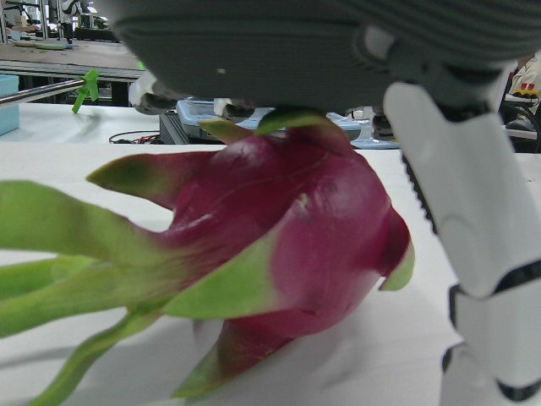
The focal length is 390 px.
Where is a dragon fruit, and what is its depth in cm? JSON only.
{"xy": [286, 228], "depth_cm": 12.7}
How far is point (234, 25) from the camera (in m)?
0.079
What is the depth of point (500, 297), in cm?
7.0
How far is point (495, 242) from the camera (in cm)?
6.9
